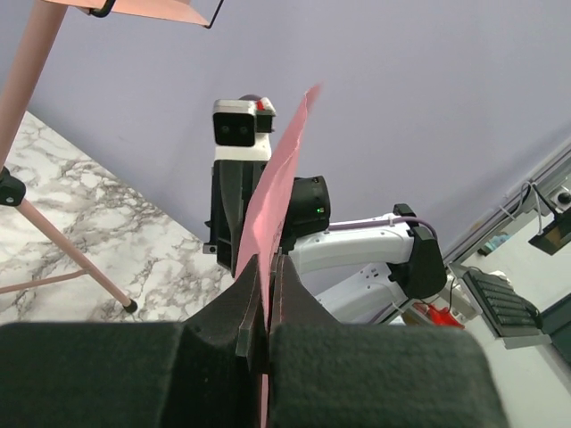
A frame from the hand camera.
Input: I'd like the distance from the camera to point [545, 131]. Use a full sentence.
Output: The camera sees point [545, 131] at a depth of 0.690 m.
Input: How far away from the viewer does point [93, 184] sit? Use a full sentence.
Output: Point [93, 184] is at a depth of 0.772 m.
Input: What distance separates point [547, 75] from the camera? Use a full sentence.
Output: The range from the camera to point [547, 75] is 0.654 m.
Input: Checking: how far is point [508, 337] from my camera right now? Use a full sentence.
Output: The distance between the lens and point [508, 337] is 0.693 m.
